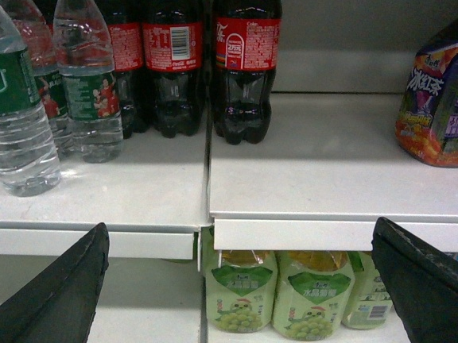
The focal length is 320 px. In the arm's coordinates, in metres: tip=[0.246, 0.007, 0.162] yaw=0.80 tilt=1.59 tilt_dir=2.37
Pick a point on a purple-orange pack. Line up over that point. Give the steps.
Purple-orange pack: pixel (430, 105)
Spot straight below the gripper: below the image
Error right in the image ≈ 0.243 m
Error up in the image ≈ 0.276 m
Image right, in the arm's axes = (cos(yaw), sin(yaw)) = (cos(0.80), sin(0.80)) = (0.697, 0.717)
Image up, in the arm's axes = (-sin(yaw), cos(yaw)) = (-0.717, 0.697)
Move = error right × image right + error up × image up = 0.243 × (0.697, 0.717) + 0.276 × (-0.717, 0.697) = (-0.029, 0.367) m
Target = tip + move = (0.246, 0.007) + (-0.029, 0.367) = (0.217, 0.374) m
Length of the move = √((-0.029)² + 0.367²) = 0.368 m
Lined up before moving (within 0.02 m)? 0.368 ≥ 0.02, so no
